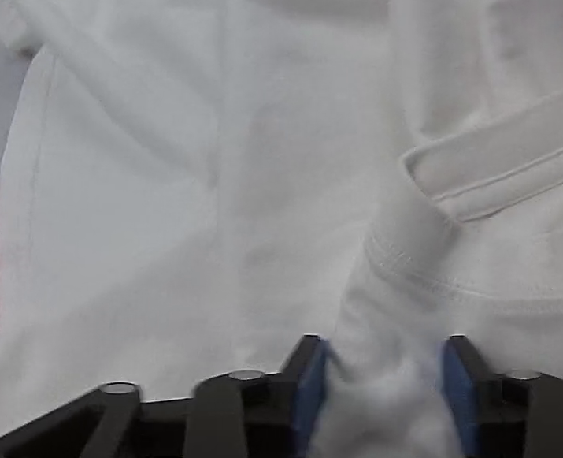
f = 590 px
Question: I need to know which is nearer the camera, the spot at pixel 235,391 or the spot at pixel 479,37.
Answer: The spot at pixel 235,391

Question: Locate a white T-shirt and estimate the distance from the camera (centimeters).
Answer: 245,96, 18.2 centimeters

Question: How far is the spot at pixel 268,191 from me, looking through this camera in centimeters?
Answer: 17.6 centimeters

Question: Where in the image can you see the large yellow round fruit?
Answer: Large yellow round fruit not found

